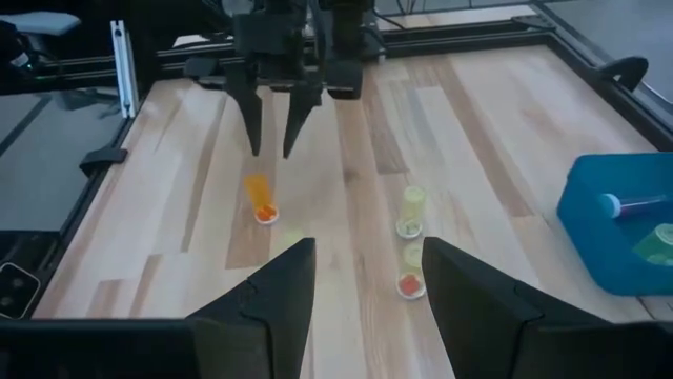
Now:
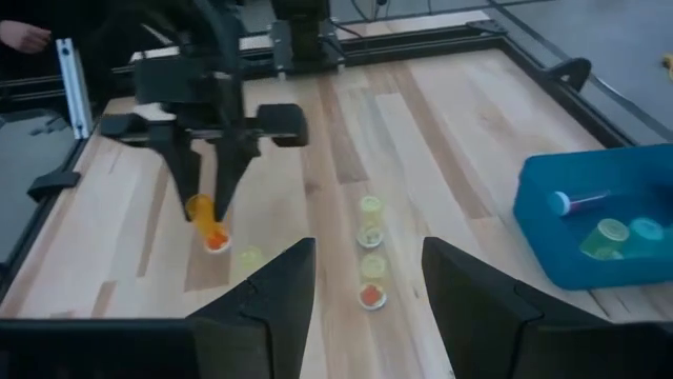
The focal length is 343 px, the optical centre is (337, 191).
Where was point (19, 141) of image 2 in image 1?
[71, 118]
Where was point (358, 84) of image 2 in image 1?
[398, 76]
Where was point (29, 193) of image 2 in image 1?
[81, 167]
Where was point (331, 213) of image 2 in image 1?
[370, 202]
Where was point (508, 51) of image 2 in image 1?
[556, 47]
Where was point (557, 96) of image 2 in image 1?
[608, 96]
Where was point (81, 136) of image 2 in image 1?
[128, 115]
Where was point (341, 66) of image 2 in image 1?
[381, 57]
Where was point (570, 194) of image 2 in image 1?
[621, 196]
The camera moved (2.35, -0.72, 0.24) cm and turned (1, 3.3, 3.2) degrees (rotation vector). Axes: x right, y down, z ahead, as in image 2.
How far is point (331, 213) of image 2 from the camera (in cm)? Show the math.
Same point in image 1: (370, 202)
Lens distortion: small
With the camera's turn undone = (370, 202) rotated by (-1, -3.3, -3.2) degrees = (351, 207)
Shift in x = 351 - 331 = 20 px
Pixels from centre = 351 - 337 = 14 px
Depth = (focal length * move right - pixels from centre * move ahead) / shift = (343 * 2.35 - 14 * 0.24) / 20 = (806.05 - 3.36) / 20 = 802.69 / 20 = 40.1 cm
